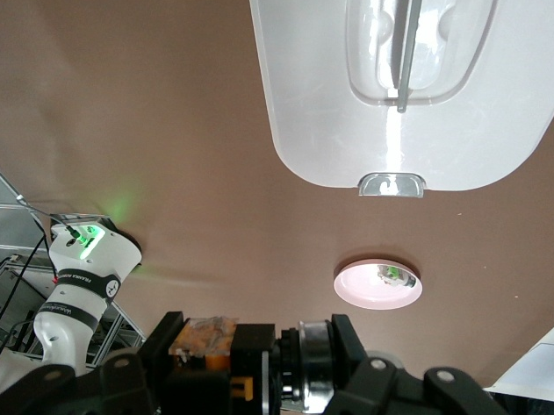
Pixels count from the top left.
Input: From where this photo was taken, how far away is the spot at pixel x=51, y=114?
A. 32.7 cm
B. 56.0 cm
Output: B.
Input: the camera and the spot at pixel x=328, y=174 more than 60 cm apart?
A. No
B. Yes
Output: A.
Input: Estimate the camera's range to the spot at pixel x=533, y=223.
A. 113.0 cm
B. 54.9 cm
Output: B.
Input: What's the spatial distance between the spot at pixel x=419, y=247 and the spot at pixel x=254, y=110?
A. 40.1 cm
B. 70.8 cm
C. 221.0 cm
D. 125.1 cm
Output: A.
Input: I want the one farther from the camera, the spot at pixel x=173, y=15 or the spot at pixel x=419, y=247.
A. the spot at pixel x=419, y=247
B. the spot at pixel x=173, y=15
Output: A.
